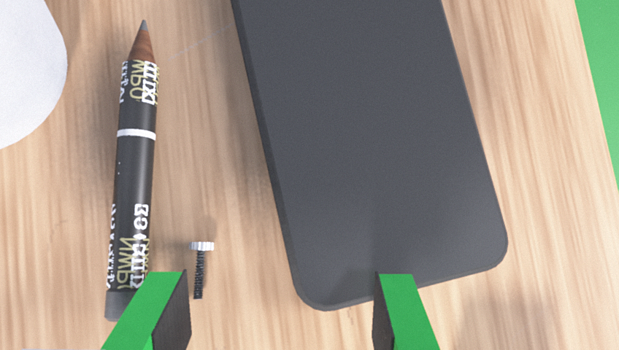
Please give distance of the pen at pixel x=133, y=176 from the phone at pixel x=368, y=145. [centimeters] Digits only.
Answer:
7.0
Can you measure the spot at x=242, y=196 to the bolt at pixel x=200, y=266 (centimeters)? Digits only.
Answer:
2.5
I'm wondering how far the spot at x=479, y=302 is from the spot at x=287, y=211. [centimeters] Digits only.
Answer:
6.9
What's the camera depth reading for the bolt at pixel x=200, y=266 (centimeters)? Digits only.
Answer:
13.7
